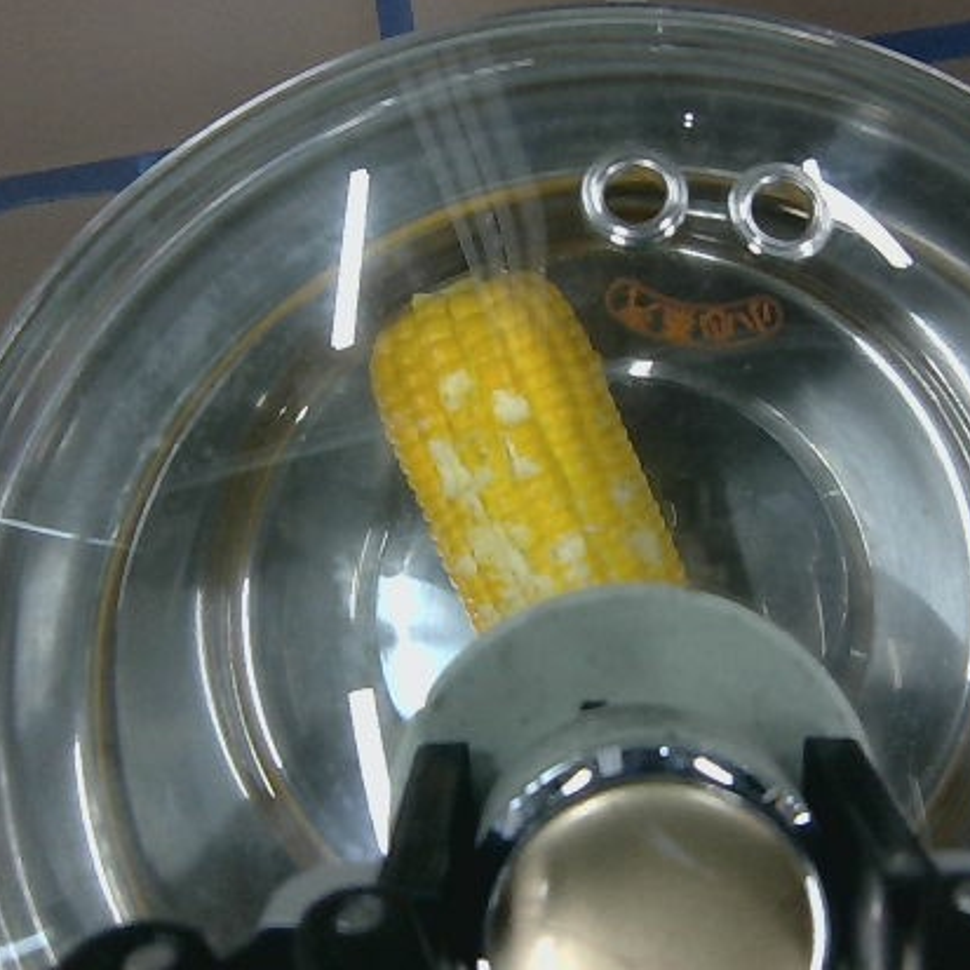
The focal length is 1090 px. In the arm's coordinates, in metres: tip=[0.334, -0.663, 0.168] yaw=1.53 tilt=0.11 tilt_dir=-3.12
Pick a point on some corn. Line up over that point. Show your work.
Corn: pixel (494, 400)
Going straight down, the gripper lands at: (634, 799)
Gap right in the picture ≈ -0.024 m
Gap up in the picture ≈ 0.059 m
Picture right, in the arm's axes = (cos(yaw), sin(yaw)) = (cos(1.53), sin(1.53)) = (0.041, 0.999)
Picture up, in the arm's axes = (-sin(yaw), cos(yaw)) = (-0.999, 0.041)
Move = gap right × picture right + gap up × picture up = -0.024 × (0.041, 0.999) + 0.059 × (-0.999, 0.041) = (-0.060, -0.022) m
Goal = tip + move = (0.334, -0.663) + (-0.060, -0.022) = (0.274, -0.685) m
Length of the move = √((-0.060)² + (-0.022)²) = 0.064 m
Lined up before the move (within 0.02 m)? 0.064 ≥ 0.02, so no
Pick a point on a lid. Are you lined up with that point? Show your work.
Lid: pixel (942, 419)
Going straight down, the gripper lands at: (634, 799)
Gap right in the picture ≈ 0.074 m
Gap up in the picture ≈ 0.054 m
Picture right, in the arm's axes = (cos(yaw), sin(yaw)) = (cos(1.53), sin(1.53)) = (0.041, 0.999)
Picture up, in the arm's axes = (-sin(yaw), cos(yaw)) = (-0.999, 0.041)
Move = gap right × picture right + gap up × picture up = 0.074 × (0.041, 0.999) + 0.054 × (-0.999, 0.041) = (-0.051, 0.076) m
Goal = tip + move = (0.334, -0.663) + (-0.051, 0.076) = (0.283, -0.587) m
Length of the move = √((-0.051)² + 0.076²) = 0.092 m
Lined up (within 0.02 m)? 0.092 ≥ 0.02, so no
